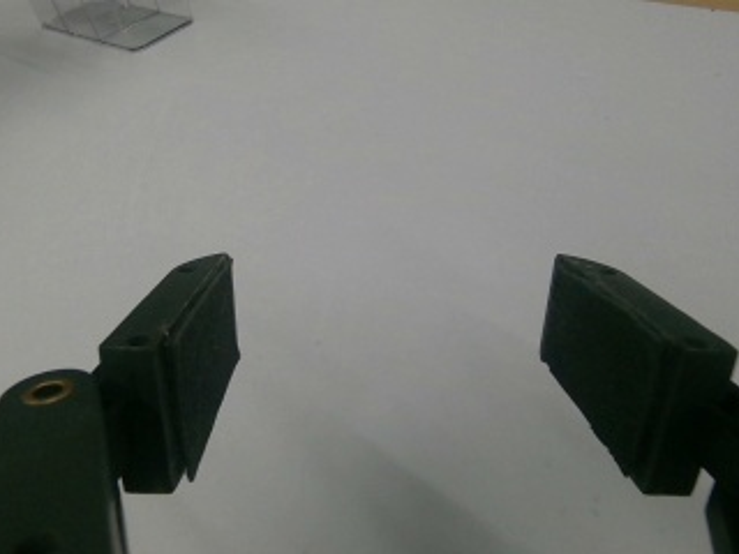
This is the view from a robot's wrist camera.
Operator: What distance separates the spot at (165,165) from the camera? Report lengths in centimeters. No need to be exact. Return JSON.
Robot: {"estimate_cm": 25}
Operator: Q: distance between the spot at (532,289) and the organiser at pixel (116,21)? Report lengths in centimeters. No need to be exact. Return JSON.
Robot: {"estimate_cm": 33}
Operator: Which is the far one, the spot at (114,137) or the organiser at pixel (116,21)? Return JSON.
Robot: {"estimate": "organiser at pixel (116,21)"}
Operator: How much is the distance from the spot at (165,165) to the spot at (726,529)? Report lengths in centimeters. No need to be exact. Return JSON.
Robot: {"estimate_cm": 25}
